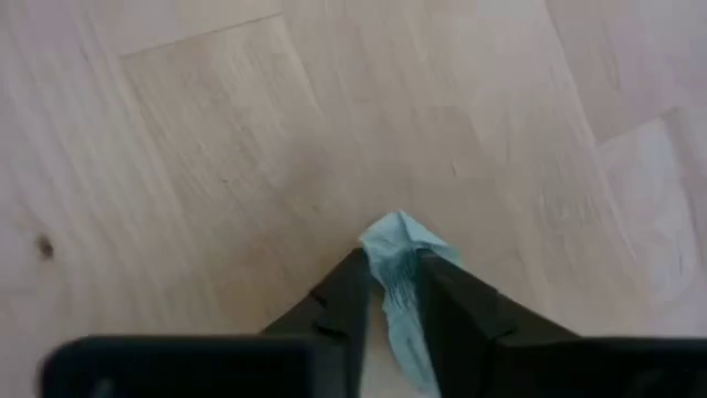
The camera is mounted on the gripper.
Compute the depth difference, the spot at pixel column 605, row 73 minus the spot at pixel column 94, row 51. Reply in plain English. Behind the spot at pixel column 94, row 51, at a greater camera distance, sits the spot at pixel column 605, row 73, by 1.7 in.
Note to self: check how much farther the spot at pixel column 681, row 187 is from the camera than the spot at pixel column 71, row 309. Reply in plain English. The spot at pixel column 681, row 187 is farther from the camera than the spot at pixel column 71, row 309 by 2.2 in.
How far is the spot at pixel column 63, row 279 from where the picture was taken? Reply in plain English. The spot at pixel column 63, row 279 appears at a camera distance of 3.6 in.
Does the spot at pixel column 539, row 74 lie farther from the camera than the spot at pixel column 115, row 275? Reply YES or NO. YES.
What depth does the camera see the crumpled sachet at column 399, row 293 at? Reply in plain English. The depth at the crumpled sachet at column 399, row 293 is 4.3 in.
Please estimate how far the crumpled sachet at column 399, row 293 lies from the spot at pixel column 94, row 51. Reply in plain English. The direct distance between the crumpled sachet at column 399, row 293 and the spot at pixel column 94, row 51 works out to 4.2 in.
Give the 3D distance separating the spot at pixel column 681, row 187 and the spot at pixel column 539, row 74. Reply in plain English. As the crow flies, the spot at pixel column 681, row 187 to the spot at pixel column 539, row 74 is 3.2 in.
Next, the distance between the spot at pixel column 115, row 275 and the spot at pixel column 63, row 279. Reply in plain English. The Euclidean distance from the spot at pixel column 115, row 275 to the spot at pixel column 63, row 279 measures 0.5 in.
